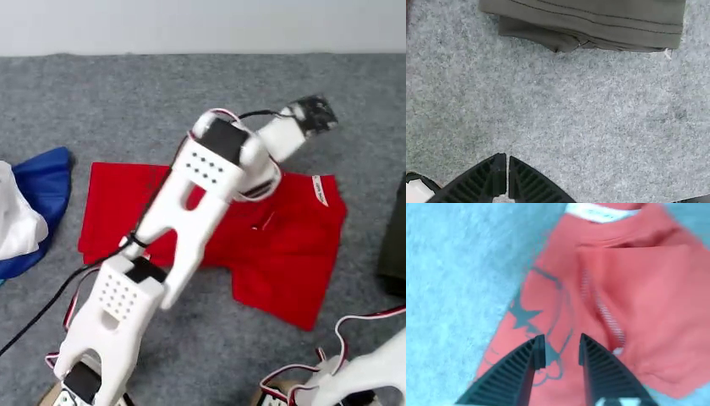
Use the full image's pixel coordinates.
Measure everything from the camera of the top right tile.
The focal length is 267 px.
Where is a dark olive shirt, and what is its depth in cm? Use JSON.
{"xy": [585, 5], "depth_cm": 20.4}
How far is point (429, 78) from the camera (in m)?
0.222
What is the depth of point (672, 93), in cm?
26.4
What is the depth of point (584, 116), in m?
0.255
